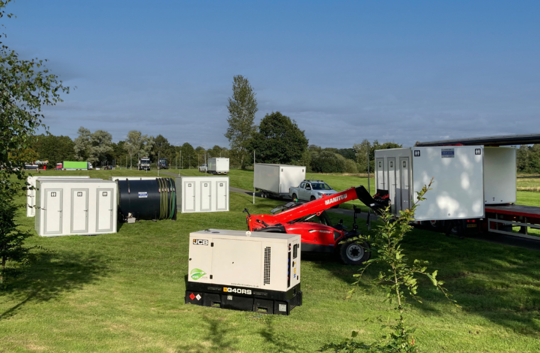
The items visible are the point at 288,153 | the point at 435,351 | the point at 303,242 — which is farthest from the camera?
the point at 288,153

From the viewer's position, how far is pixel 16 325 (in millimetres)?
7102

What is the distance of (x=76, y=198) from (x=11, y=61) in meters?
13.8

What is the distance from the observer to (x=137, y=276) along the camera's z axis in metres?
12.0

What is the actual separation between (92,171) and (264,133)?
34.7m

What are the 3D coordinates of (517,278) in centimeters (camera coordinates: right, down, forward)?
(719, 297, 1208)

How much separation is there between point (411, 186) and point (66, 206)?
1497 cm

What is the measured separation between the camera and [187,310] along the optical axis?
875cm

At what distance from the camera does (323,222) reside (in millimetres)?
15180

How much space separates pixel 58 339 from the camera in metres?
6.56

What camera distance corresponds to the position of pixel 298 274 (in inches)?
364

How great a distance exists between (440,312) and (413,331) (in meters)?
6.01

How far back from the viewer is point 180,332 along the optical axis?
725 centimetres

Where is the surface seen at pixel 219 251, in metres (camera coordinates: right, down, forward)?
(-1.10, 1.63, 9.02)

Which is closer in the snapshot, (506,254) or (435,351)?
(435,351)

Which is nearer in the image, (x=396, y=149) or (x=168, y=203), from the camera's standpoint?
(x=396, y=149)

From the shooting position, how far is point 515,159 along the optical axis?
1792 cm

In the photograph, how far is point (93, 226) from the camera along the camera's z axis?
19.6m

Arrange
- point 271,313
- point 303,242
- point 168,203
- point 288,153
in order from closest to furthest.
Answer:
point 271,313 < point 303,242 < point 168,203 < point 288,153

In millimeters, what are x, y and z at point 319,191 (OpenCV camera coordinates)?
(3611, 1073, 30281)

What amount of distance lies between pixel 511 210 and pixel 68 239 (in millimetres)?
18199

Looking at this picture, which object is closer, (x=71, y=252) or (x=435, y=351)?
(x=435, y=351)

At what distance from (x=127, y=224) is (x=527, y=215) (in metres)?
18.8
